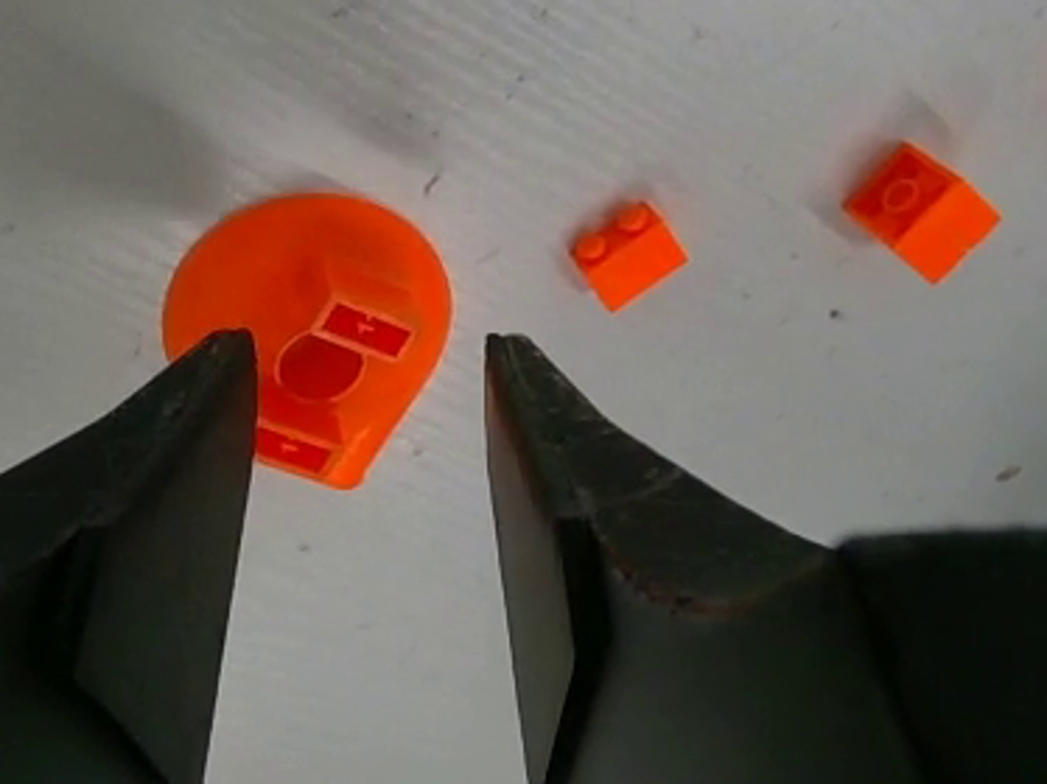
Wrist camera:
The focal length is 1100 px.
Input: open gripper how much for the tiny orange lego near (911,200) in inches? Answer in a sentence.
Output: The estimated width of the tiny orange lego near (911,200) is 0.8 inches.
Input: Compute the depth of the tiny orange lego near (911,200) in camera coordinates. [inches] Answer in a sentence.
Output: The distance from the camera to the tiny orange lego near (911,200) is 7.2 inches.
